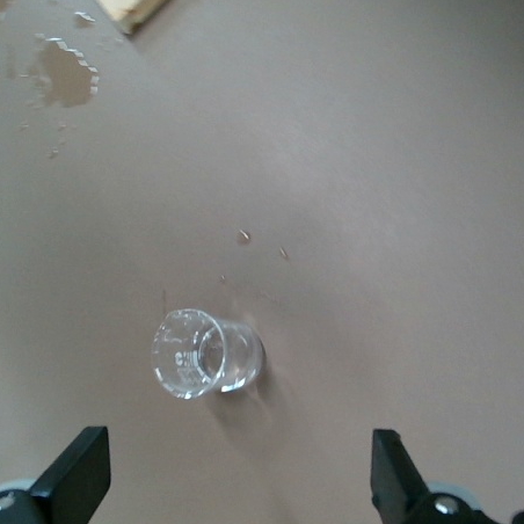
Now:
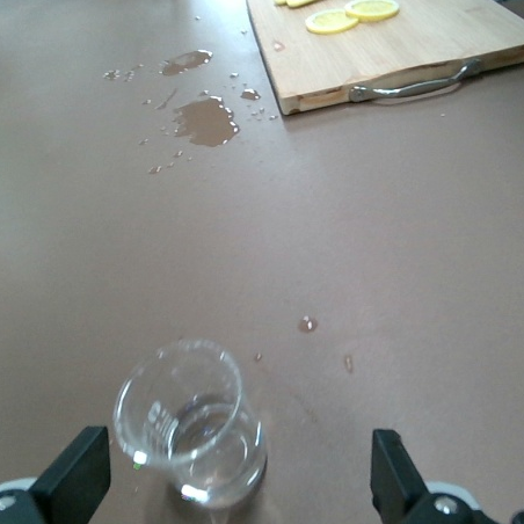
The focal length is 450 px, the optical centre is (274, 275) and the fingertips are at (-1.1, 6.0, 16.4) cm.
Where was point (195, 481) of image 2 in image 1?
[227, 379]
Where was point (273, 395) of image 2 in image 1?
[245, 300]
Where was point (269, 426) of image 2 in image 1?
[252, 322]
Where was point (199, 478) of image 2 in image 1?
[229, 374]
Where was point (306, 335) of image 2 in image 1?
[246, 246]
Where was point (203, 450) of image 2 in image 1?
[222, 364]
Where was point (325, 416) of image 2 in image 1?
[287, 300]
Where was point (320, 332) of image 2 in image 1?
[255, 239]
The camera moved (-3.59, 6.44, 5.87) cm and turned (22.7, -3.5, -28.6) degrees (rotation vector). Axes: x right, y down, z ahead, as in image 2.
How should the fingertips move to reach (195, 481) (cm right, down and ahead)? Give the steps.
Same point in image 1: (227, 379)
Lens distortion: small
Without the rotation = (227, 379) rotated by (-22.7, 3.5, 28.6) degrees = (148, 550)
Parallax in y = 550 - 481 = 69 px
Pixels from centre = 550 - 275 = 275 px
Depth = (focal length × move down - pixels from centre × move ahead) / parallax = (450 × 6.44 - 275 × 5.87) / 69 = (2898 - 1614.25) / 69 = 1283.75 / 69 = 18.6 cm
Right of the camera = (x - centre x) × depth / focal length = (195 - 274) × 18.6 / 450 = -3.3 cm
Down from the camera = (y - centre y) × depth / focal length = (481 - 275) × 18.6 / 450 = 8.5 cm
From the fingertips = (right, down, depth) - fingertips = (-3.3, 8.5, 18.6) - (-1.1, 6.0, 16.4) = (-2.2, 2.5, 2.2) cm
Between the fingers? no
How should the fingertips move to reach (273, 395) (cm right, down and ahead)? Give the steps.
Same point in image 1: (245, 300)
Lens distortion: small
Without the rotation = (245, 300) rotated by (-22.7, 3.5, 28.6) degrees = (214, 472)
Parallax in y = 472 - 395 = 77 px
Pixels from centre = 472 - 275 = 197 px
Depth = (focal length × move down - pixels from centre × move ahead) / parallax = (450 × 6.44 - 197 × 5.87) / 77 = (2898 - 1156.39) / 77 = 1741.61 / 77 = 22.6 cm
Right of the camera = (x - centre x) × depth / focal length = (273 - 274) × 22.6 / 450 = -0.1 cm
Down from the camera = (y - centre y) × depth / focal length = (395 - 275) × 22.6 / 450 = 6.0 cm
From the fingertips = (right, down, depth) - fingertips = (-0.1, 6.0, 22.6) - (-1.1, 6.0, 16.4) = (1.0, 0.0, 6.2) cm
Between the fingers? no
